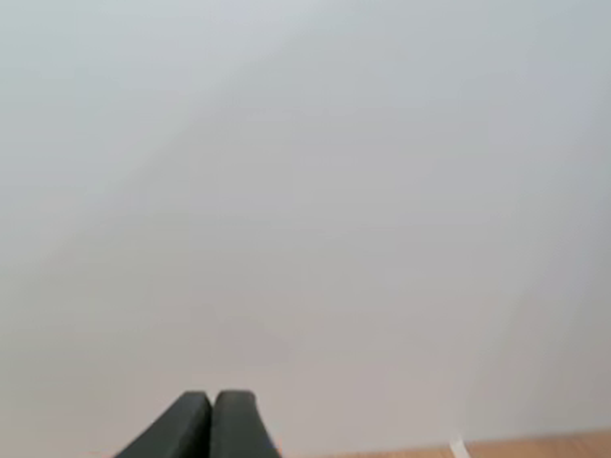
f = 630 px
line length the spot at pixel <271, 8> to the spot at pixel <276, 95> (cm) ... 6.0
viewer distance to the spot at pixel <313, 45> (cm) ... 44.9
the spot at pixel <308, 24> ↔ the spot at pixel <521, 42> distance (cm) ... 15.6
